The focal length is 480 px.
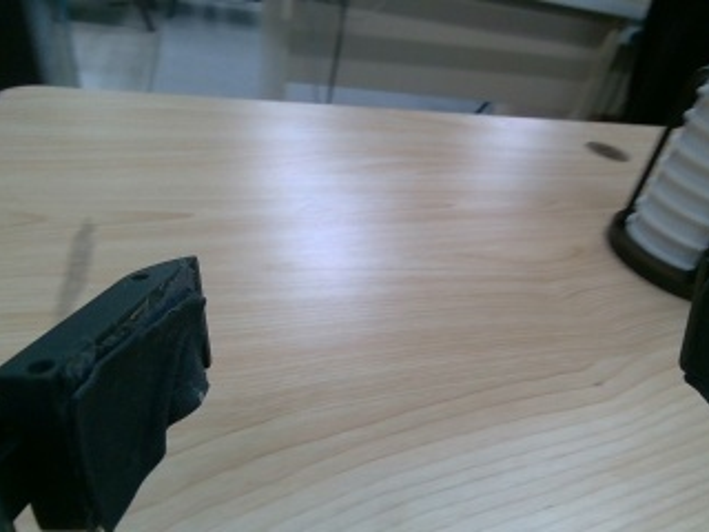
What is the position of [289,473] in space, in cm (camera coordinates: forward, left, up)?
(17.0, 2.3, -7.3)

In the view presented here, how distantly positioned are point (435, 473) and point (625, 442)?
0.090m

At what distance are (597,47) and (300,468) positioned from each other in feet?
6.551

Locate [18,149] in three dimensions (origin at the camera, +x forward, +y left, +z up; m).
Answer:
(0.315, 0.209, 0.073)

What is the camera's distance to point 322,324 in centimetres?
23.0

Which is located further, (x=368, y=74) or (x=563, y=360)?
(x=368, y=74)

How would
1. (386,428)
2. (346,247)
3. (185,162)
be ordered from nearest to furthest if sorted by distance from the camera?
(386,428), (346,247), (185,162)

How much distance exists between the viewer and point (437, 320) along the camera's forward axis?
244mm

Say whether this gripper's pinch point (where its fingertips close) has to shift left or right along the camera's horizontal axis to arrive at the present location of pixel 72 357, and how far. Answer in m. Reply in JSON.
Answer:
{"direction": "left", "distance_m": 0.053}

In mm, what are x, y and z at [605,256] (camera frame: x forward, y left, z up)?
(322, -176, 7)

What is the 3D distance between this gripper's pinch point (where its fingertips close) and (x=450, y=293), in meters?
0.156

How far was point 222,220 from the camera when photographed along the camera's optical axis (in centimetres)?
28.7

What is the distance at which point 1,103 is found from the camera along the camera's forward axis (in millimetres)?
363

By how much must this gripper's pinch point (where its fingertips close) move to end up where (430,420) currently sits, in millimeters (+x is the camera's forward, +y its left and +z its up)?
(84, -12, -57)

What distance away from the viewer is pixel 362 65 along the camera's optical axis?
152.2 cm

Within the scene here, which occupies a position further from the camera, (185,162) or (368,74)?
(368,74)

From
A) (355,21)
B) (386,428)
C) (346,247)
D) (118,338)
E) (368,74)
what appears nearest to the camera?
(118,338)

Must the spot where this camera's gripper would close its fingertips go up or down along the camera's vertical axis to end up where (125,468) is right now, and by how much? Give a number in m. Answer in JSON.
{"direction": "down", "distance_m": 0.022}

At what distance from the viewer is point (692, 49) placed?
132.0cm

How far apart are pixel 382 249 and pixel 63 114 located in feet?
0.855

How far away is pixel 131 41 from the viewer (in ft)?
8.579

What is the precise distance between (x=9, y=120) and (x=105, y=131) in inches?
2.29

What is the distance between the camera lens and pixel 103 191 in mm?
292

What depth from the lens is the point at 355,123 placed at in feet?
1.453

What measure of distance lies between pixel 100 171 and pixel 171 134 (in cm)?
7.2
